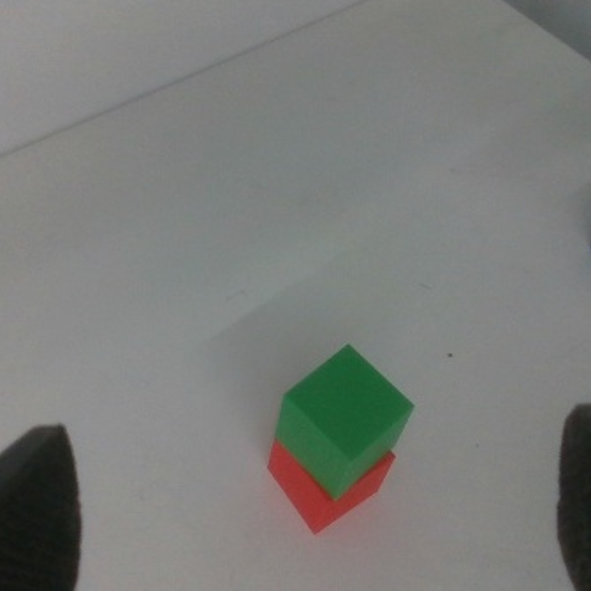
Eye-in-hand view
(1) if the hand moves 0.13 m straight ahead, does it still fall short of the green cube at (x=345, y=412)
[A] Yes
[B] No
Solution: [A]
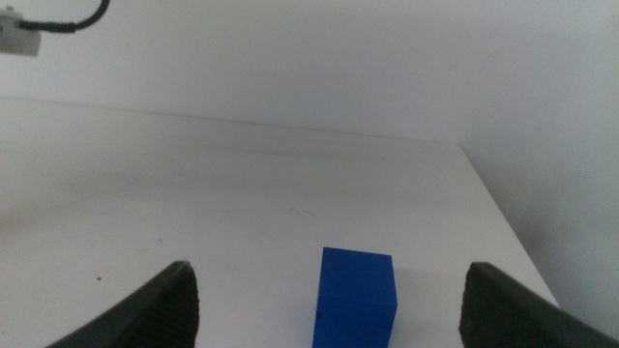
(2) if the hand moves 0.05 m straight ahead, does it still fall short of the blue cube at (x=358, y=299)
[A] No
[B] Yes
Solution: [B]
